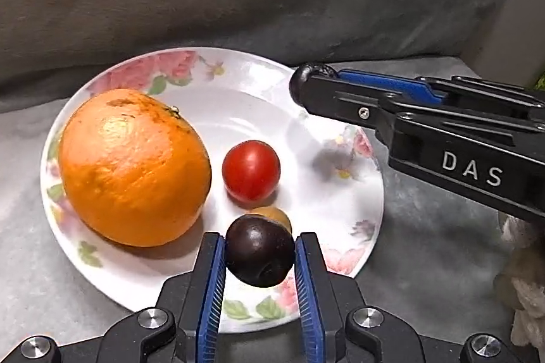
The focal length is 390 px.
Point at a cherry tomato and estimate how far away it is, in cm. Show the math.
Location: (252, 170)
Opposite edges: (238, 144), (264, 198)
Span in pixels = sqrt((264 - 238)**2 + (198 - 144)**2) = 60 px
Real span ~ 3.1 cm
Depth = focal length * real span / span in pixels = 390 * 3.1 / 60 = 20.1 cm
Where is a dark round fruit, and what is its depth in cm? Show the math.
Location: (259, 244)
Opposite edges: (260, 215), (260, 287)
Span in pixels = 287 - 215 = 72 px
Real span ~ 2.2 cm
Depth = focal length * real span / span in pixels = 390 * 2.2 / 72 = 11.9 cm
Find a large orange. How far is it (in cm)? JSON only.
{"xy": [135, 167], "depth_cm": 14.0}
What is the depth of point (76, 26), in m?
0.202
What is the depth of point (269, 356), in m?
0.159
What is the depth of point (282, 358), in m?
0.159
